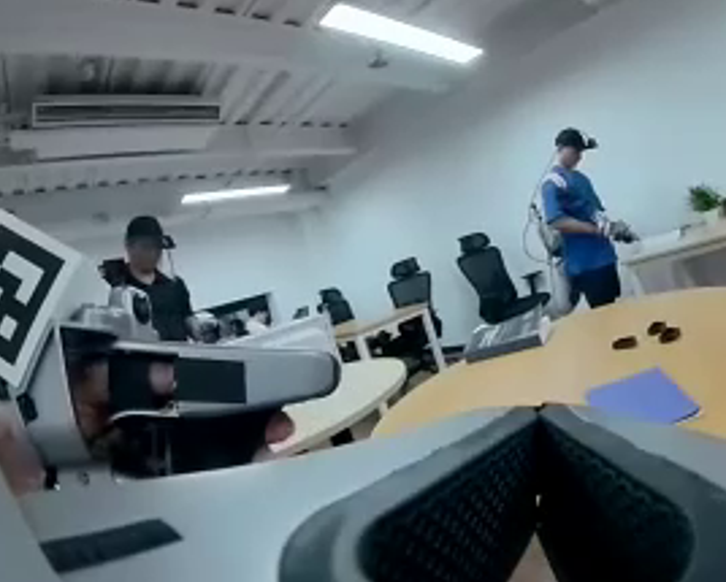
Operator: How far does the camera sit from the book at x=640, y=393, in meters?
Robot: 0.581 meters
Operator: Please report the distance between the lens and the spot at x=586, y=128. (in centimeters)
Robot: 274.1 centimeters
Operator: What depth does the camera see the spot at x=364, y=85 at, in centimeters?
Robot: 399.0 centimeters
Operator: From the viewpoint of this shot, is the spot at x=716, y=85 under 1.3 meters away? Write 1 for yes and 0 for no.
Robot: 0
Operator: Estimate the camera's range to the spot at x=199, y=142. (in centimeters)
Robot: 367.1 centimeters
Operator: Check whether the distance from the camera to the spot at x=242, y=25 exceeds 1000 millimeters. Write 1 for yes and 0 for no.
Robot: 1
